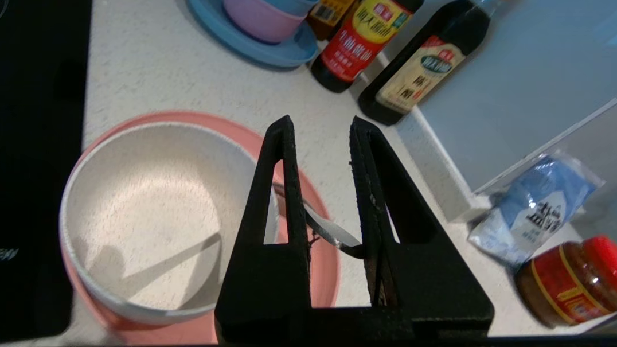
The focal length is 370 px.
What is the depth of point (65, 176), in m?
0.240
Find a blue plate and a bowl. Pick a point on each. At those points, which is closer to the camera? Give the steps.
Blue plate: pixel (290, 53), depth ≈ 50.7 cm
Bowl: pixel (155, 195), depth ≈ 26.8 cm
Comparison: 26.8 < 50.7
Closer: bowl
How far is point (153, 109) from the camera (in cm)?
32.6
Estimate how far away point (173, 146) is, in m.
0.273
